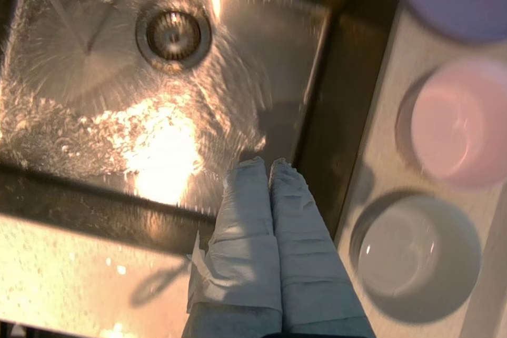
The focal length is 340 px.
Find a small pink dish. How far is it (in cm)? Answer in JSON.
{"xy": [471, 121], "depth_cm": 34.3}
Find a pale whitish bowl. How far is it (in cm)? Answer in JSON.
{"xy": [415, 258], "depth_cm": 36.4}
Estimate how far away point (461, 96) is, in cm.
33.1
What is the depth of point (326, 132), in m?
0.456
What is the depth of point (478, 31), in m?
0.325
